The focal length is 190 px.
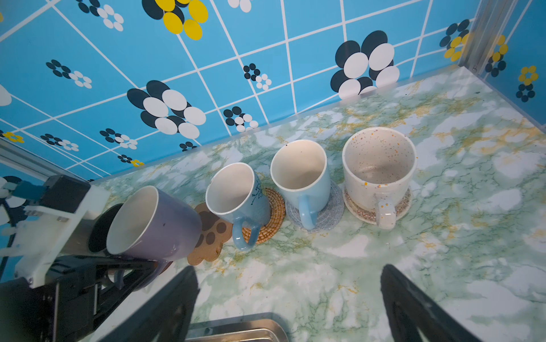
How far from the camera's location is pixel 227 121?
0.535m

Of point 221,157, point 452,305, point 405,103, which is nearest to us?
point 452,305

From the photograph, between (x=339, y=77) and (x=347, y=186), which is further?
(x=339, y=77)

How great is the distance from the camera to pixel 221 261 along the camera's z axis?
13.50 inches

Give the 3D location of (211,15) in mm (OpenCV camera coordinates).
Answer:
(-146, -266, 359)

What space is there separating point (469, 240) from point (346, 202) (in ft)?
0.535

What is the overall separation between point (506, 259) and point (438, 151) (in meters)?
0.164

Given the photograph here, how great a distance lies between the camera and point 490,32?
15.00 inches

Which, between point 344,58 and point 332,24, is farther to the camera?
point 344,58

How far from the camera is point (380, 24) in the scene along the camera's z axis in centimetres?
38.7

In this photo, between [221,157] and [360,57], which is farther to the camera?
[221,157]

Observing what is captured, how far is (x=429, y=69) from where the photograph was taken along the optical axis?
0.460m

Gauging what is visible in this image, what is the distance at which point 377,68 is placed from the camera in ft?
1.484

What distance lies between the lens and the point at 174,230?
0.864 ft

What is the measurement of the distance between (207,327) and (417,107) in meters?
0.527

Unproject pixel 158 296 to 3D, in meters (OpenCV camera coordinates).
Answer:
(-0.048, 0.045, 0.070)

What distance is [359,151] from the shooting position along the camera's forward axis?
0.981 ft

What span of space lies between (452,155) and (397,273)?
0.337 metres

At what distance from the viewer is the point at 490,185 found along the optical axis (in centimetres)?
27.9

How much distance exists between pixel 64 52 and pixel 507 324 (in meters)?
0.804

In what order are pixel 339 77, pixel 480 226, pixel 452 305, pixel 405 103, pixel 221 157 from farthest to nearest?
pixel 221 157 > pixel 339 77 > pixel 405 103 > pixel 480 226 > pixel 452 305

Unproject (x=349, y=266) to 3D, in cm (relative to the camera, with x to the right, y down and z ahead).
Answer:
(8.9, 13.8, 28.0)

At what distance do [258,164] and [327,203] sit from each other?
0.623 feet
